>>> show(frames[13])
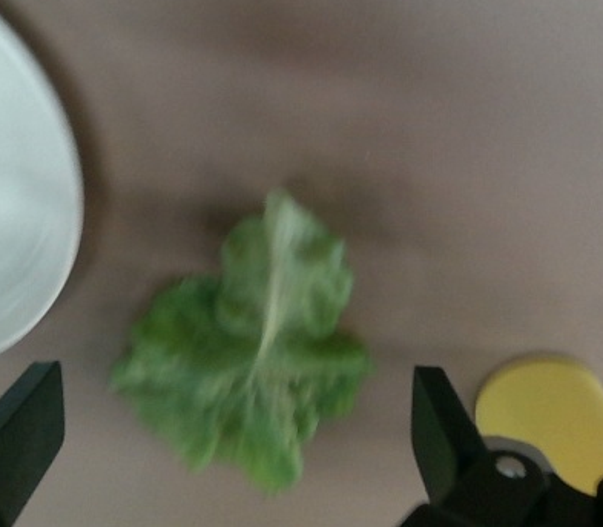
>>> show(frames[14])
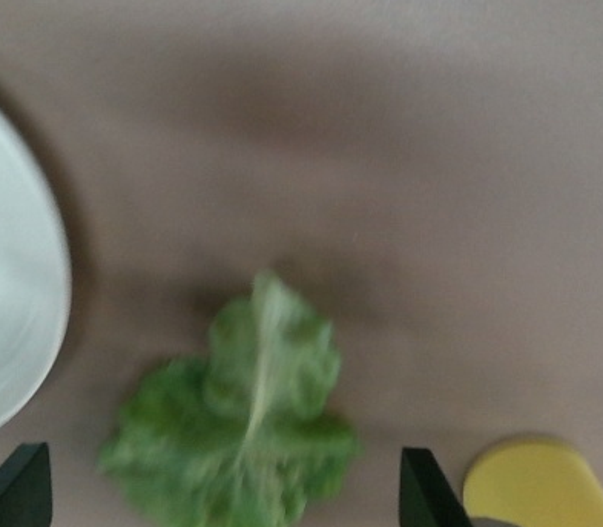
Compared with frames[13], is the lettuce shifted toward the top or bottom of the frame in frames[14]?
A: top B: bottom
B
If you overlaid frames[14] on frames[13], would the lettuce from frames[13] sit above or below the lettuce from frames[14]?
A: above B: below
A
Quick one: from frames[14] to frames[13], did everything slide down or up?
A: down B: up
B
